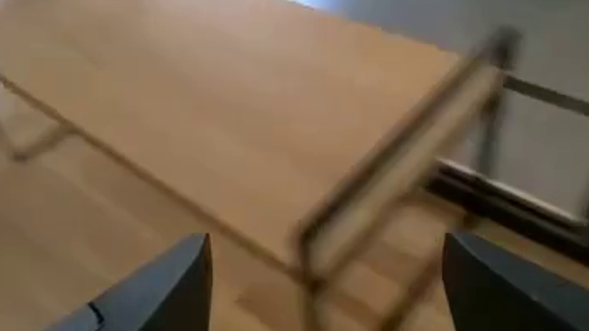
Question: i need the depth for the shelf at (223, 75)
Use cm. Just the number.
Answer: 37.2

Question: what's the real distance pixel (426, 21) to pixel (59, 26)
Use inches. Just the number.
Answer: 79.9

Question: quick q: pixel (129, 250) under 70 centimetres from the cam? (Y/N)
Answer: Y

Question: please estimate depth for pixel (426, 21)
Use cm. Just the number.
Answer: 226.9

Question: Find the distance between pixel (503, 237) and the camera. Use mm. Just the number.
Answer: 440

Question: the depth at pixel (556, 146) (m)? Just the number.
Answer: 1.699

